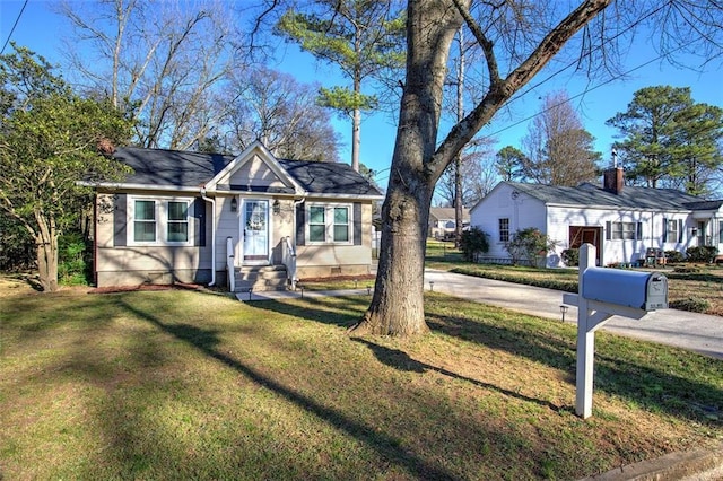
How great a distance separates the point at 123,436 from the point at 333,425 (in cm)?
157

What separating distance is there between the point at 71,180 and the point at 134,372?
744 centimetres

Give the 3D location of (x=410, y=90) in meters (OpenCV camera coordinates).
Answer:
(0.69, -2.10, 5.77)

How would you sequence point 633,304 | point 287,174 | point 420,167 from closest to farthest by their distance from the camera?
1. point 633,304
2. point 420,167
3. point 287,174

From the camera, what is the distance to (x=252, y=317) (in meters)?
7.29

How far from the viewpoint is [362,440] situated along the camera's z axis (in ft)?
9.95

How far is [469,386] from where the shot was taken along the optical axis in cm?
407

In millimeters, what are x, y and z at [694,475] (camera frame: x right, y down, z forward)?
(2262, 1601, 2793)

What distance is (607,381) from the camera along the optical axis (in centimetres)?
429

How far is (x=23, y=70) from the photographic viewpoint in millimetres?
9867

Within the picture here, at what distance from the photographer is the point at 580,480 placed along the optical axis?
2578 millimetres

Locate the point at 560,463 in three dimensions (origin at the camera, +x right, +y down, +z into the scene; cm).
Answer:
(135, 151, 278)

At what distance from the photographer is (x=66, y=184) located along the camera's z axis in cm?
973

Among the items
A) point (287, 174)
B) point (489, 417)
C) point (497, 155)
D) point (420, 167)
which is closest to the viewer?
point (489, 417)

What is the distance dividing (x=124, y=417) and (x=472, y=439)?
9.14 ft

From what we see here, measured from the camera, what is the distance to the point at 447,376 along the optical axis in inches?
171

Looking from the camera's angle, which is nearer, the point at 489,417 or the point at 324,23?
the point at 489,417

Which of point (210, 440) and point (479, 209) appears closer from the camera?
point (210, 440)

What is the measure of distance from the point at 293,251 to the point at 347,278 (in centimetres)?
222

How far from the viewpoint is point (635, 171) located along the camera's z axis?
34531 mm

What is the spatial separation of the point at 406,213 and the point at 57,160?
25.9ft

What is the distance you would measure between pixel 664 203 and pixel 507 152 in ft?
82.5
